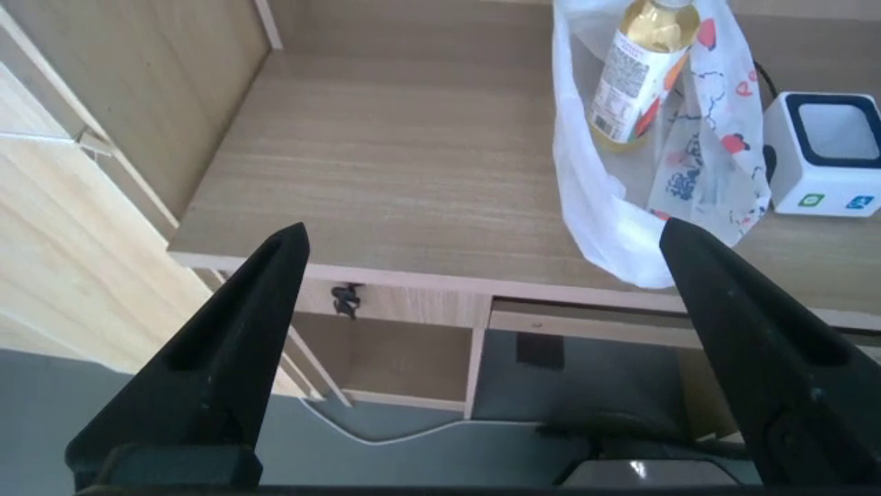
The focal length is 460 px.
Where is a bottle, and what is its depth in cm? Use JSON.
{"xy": [655, 33], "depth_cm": 39.6}
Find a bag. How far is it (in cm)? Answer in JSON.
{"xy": [702, 159], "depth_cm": 46.7}
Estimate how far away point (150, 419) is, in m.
0.072
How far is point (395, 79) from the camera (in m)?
0.572
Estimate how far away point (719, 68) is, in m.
0.460
